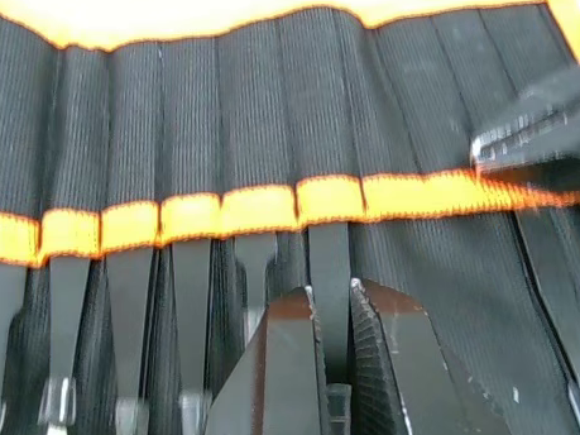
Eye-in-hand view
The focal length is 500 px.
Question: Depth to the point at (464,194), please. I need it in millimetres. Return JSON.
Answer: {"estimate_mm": 119}

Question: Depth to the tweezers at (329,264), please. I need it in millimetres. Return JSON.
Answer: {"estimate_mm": 109}

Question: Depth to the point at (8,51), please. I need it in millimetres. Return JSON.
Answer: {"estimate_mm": 131}

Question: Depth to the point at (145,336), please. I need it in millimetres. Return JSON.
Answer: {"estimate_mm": 104}

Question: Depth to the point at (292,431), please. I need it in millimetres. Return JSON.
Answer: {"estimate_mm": 59}

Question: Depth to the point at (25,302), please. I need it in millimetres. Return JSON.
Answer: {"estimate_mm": 105}

